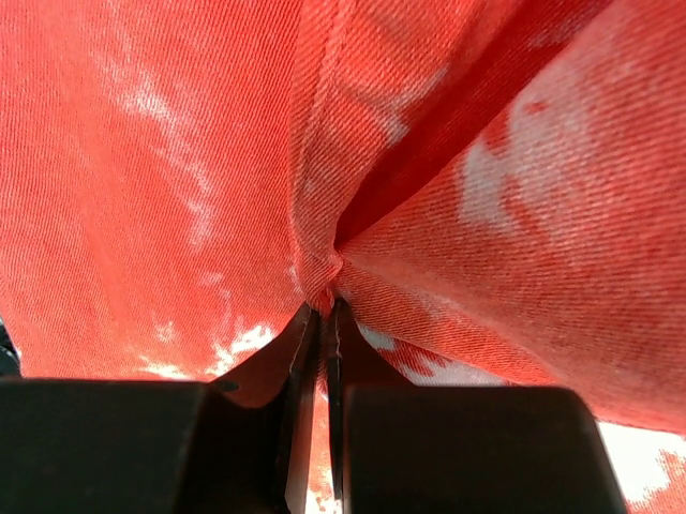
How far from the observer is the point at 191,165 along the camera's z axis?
11.7 centimetres

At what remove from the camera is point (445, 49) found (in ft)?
0.28

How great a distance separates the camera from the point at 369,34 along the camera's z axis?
8.4cm

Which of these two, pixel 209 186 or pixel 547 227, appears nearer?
pixel 547 227

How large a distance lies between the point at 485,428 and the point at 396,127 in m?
0.08

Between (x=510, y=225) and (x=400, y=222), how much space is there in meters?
0.03

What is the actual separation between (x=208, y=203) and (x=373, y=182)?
50 mm

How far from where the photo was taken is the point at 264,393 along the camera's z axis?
0.07 m

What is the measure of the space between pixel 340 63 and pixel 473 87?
0.096ft

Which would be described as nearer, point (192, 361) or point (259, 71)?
point (259, 71)

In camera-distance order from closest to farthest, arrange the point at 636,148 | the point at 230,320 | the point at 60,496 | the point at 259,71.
the point at 60,496, the point at 636,148, the point at 259,71, the point at 230,320

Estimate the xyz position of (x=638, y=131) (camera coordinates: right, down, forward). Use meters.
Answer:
(0.053, -0.023, 0.075)

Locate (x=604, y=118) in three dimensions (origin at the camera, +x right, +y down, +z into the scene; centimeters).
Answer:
(4.8, -2.6, 7.6)

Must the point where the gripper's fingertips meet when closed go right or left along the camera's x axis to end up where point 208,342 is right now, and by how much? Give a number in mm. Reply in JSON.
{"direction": "left", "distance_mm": 44}

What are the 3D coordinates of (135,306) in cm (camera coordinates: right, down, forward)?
(-7.6, 1.7, 15.4)

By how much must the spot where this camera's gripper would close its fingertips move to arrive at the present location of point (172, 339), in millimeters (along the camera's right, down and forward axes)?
(-59, 14, 10)

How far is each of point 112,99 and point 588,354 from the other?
138 mm

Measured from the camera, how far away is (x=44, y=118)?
0.12m

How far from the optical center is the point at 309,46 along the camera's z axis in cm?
8.8

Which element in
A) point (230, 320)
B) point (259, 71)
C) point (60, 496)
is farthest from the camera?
point (230, 320)

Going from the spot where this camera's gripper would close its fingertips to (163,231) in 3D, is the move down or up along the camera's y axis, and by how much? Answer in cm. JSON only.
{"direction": "up", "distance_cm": 2.6}

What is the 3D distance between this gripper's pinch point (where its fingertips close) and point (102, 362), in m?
0.10

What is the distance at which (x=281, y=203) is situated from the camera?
0.12 meters

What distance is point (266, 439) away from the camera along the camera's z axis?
0.198 feet

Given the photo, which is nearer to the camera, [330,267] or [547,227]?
[547,227]

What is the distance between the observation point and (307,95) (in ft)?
0.31

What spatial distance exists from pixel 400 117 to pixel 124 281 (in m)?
0.11
